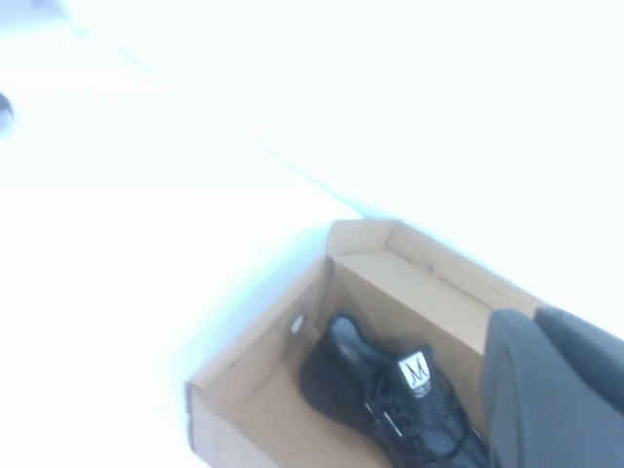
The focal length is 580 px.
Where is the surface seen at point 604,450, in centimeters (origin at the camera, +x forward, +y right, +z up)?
(6.2, 3.2, -2.2)

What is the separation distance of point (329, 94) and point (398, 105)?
0.357 feet

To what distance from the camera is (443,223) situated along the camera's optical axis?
31.06 inches

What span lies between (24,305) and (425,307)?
473 mm

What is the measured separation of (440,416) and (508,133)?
313 mm

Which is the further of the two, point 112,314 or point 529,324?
point 112,314

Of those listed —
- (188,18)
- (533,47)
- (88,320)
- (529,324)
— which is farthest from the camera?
(188,18)

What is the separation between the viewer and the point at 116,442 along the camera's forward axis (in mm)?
604

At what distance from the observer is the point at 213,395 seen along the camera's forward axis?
1.791 ft

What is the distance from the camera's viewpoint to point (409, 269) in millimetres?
757

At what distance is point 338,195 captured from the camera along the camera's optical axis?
892 millimetres

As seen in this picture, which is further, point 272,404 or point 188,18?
point 188,18

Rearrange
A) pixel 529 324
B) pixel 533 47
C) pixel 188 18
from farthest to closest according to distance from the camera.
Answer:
pixel 188 18
pixel 533 47
pixel 529 324

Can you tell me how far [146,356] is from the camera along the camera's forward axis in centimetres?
67.7

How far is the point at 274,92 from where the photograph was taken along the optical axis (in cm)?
85.9

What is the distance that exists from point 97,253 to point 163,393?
23.4cm

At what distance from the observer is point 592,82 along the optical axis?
55.2 centimetres

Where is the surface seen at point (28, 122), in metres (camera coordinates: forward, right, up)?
(0.965, -0.448, 0.193)

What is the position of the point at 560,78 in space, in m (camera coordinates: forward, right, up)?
(0.570, 0.247, 0.156)

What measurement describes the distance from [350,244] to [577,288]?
0.28 meters

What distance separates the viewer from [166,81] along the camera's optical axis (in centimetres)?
103.6

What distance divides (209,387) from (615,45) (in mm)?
468

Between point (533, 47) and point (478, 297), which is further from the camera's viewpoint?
point (478, 297)
